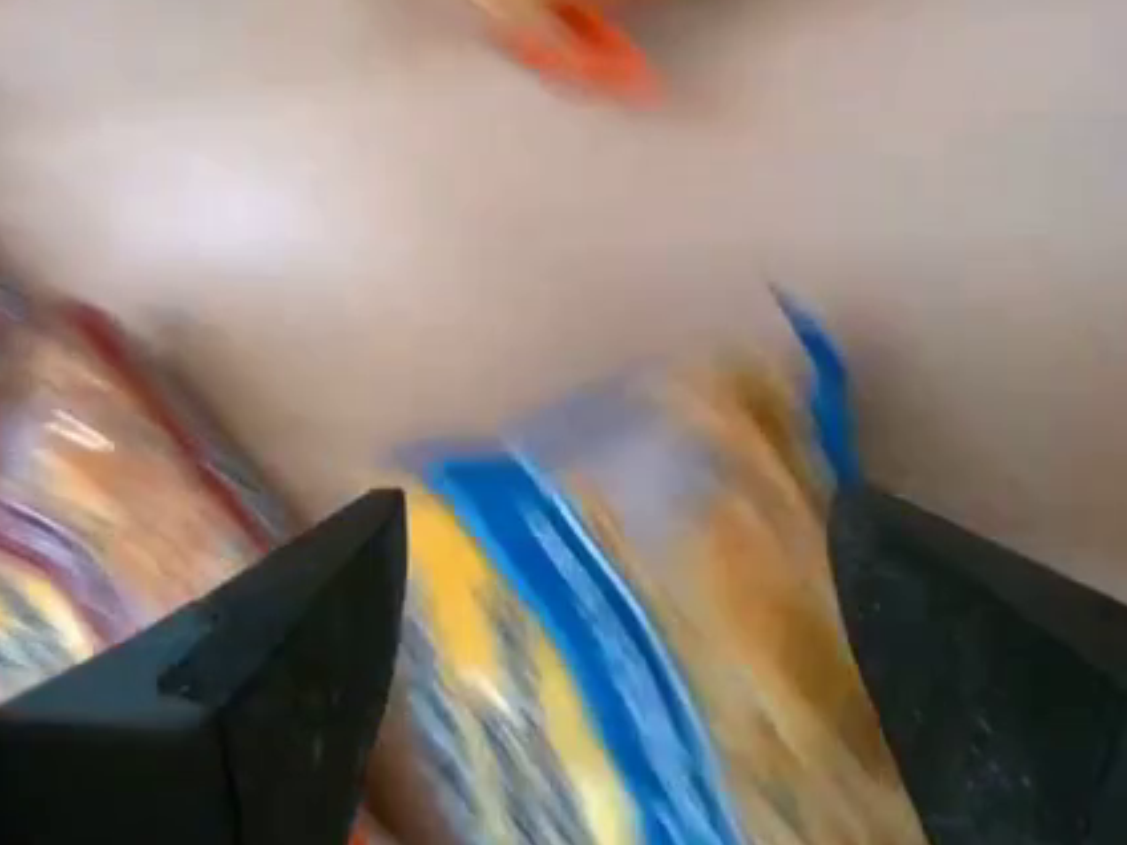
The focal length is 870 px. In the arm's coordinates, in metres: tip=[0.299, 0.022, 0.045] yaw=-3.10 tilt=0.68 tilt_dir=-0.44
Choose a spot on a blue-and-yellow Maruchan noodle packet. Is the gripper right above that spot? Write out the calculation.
Blue-and-yellow Maruchan noodle packet: pixel (636, 713)
Where the gripper would land: (735, 482)
Gap right in the image ≈ -0.013 m
Gap up in the image ≈ -0.038 m
Image right, in the arm's axes = (cos(yaw), sin(yaw)) = (cos(-3.10), sin(-3.10)) = (-0.999, -0.042)
Image up, in the arm's axes = (-sin(yaw), cos(yaw)) = (0.042, -0.999)
Move = gap right · image right + gap up · image up = -0.013 · (-0.999, -0.042) + (-0.038) · (0.042, -0.999) = (0.011, 0.039) m
New position = tip + move = (0.299, 0.022) + (0.011, 0.039) = (0.310, 0.061) m
Length of the move = √(0.011² + 0.039²) = 0.041 m
Lined up (within 0.02 m)? 0.041 ≥ 0.02, so no
